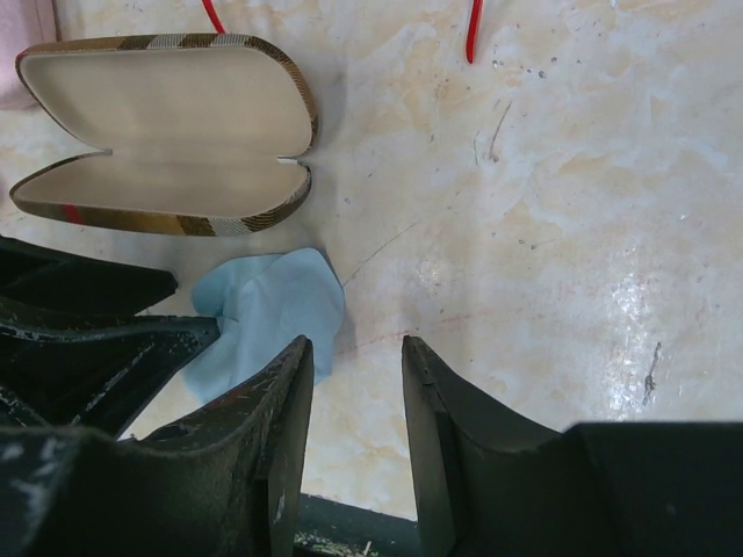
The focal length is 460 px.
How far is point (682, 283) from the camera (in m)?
0.186
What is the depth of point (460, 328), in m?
0.213
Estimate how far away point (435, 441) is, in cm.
8.0
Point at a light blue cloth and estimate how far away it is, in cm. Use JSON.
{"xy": [267, 301], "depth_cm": 22.6}
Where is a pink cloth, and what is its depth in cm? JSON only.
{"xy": [27, 20], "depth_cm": 25.4}
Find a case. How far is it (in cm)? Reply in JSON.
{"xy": [197, 122], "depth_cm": 25.0}
